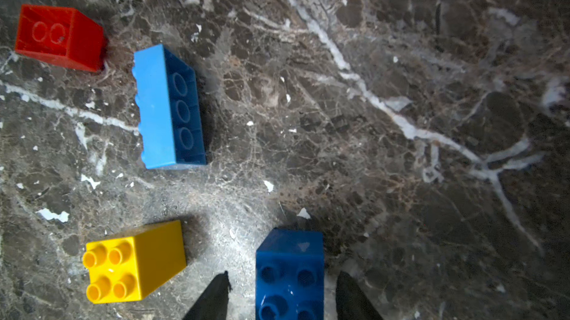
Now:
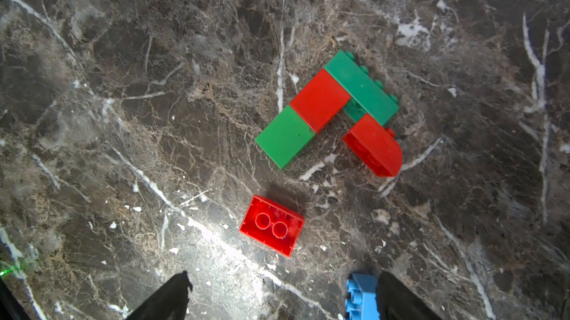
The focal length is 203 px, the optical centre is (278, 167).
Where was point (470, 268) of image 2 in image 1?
[306, 16]
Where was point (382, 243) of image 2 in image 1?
[198, 29]
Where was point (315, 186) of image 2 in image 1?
out of view
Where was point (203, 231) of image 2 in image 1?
[19, 92]
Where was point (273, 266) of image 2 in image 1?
[91, 104]
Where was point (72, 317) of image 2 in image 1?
out of view
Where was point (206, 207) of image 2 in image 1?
[17, 64]
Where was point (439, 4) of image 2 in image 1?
out of view
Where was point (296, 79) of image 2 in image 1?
out of view
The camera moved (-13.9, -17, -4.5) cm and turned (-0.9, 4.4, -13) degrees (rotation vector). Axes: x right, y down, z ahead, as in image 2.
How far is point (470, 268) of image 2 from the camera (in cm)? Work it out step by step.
In image 1: (306, 16)
Lens distortion: small, but non-square pixels can throw off triangulation
Depth: about 17.6 cm
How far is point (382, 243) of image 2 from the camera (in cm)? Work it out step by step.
In image 1: (198, 29)
Lens distortion: small, but non-square pixels can throw off triangulation
Depth: about 18.3 cm
